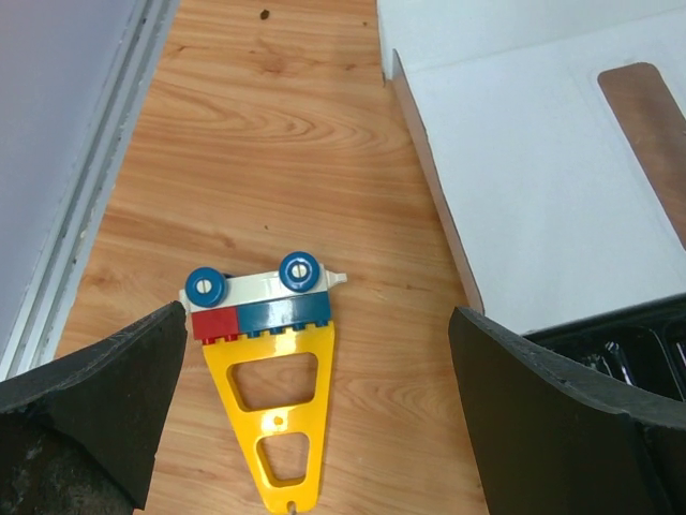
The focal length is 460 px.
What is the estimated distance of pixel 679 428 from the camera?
5.9 centimetres

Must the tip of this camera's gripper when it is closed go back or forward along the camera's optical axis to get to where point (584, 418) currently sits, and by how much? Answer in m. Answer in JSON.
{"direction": "back", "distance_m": 0.073}

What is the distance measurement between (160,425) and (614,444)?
0.352 ft

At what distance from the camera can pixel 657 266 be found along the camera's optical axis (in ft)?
0.985

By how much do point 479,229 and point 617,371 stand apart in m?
0.129

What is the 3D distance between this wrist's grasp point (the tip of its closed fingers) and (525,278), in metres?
0.196

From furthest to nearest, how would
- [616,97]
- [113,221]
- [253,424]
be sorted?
1. [113,221]
2. [616,97]
3. [253,424]

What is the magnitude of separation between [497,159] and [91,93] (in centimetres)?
39.3

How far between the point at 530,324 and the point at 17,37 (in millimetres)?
438

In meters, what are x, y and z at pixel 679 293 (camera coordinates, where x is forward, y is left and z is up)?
(0.295, -0.209, -0.022)

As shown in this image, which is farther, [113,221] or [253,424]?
[113,221]

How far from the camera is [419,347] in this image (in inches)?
13.75

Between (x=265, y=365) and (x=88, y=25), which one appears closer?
(x=265, y=365)

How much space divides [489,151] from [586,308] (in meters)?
0.122

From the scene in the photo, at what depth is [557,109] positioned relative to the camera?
33.9 cm

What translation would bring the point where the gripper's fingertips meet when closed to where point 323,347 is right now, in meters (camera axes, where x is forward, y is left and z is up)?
(0.177, 0.006, -0.044)

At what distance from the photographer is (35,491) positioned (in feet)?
0.222

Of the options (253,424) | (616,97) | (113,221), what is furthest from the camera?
(113,221)

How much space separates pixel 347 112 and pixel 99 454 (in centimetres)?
36.0

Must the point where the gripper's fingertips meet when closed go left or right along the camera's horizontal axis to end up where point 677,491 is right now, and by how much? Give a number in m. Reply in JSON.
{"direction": "right", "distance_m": 0.051}

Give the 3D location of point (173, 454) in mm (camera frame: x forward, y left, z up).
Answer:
(332, 125, -145)

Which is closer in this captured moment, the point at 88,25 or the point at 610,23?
the point at 610,23

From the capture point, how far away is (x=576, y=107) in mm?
339

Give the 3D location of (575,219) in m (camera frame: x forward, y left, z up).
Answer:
(0.311, -0.152, 0.025)

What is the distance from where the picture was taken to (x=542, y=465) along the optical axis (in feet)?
0.296

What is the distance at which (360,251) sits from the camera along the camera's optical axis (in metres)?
0.370

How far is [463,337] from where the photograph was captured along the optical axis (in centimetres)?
13.6
